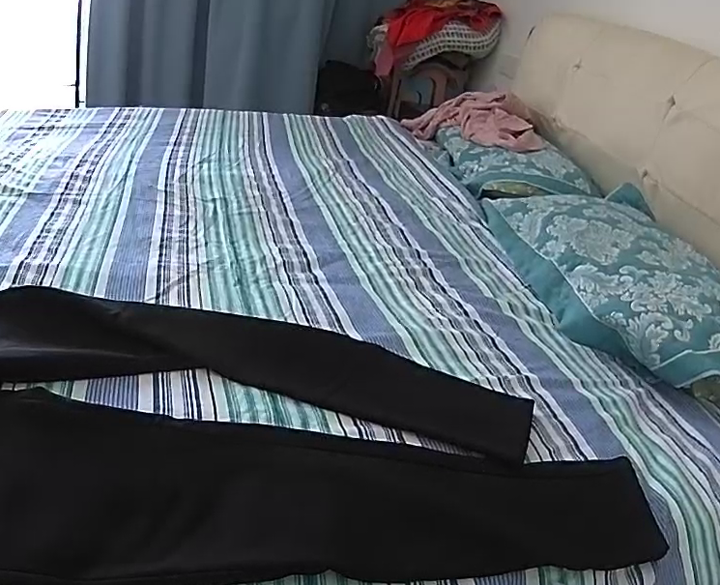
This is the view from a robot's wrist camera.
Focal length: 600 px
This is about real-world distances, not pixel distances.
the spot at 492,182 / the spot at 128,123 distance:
3.3 feet.
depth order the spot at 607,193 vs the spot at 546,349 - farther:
The spot at 607,193.
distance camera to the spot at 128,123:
5.2 feet.
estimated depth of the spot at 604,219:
3.7 feet.
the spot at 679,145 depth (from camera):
4.0 feet.
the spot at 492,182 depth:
4.7 feet.
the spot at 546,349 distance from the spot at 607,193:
2.8 feet.
